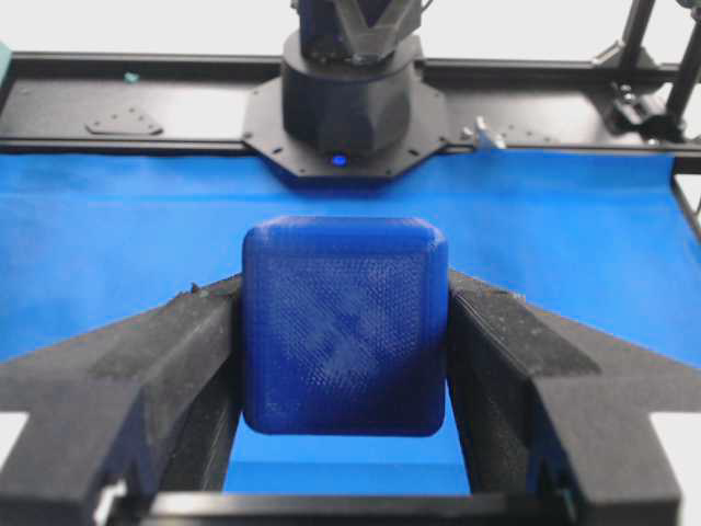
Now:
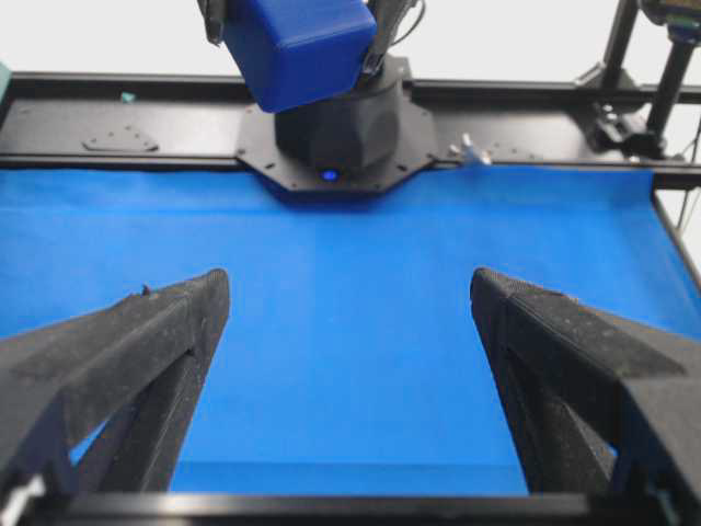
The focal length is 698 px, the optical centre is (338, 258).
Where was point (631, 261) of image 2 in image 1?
[649, 250]
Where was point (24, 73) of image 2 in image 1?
[25, 53]
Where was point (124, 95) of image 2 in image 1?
[127, 76]
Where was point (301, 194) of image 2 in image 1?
[310, 180]
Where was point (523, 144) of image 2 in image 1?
[538, 126]
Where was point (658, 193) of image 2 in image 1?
[678, 178]
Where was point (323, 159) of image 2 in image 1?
[332, 143]
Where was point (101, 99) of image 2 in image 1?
[103, 79]
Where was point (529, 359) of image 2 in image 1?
on the gripper
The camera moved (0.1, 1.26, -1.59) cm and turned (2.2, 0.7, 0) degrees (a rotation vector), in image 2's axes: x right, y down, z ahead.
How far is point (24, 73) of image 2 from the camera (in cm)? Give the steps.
Match in image 1: (25, 53)
Lens distortion: small
With the camera's turn undone = (25, 53) rotated by (-2.2, -0.7, 0) degrees = (18, 81)
Disparity in y = 81 - 73 = 8 px, too small to triangulate
Estimated depth ≈ 80.9 cm
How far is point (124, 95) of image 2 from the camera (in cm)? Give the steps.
Match in image 1: (127, 76)
Lens distortion: small
With the camera's turn undone = (127, 76) rotated by (-2.2, -0.7, 0) degrees = (120, 104)
Disparity in y = 104 - 95 = 9 px, too small to triangulate
Estimated depth ≈ 80.1 cm
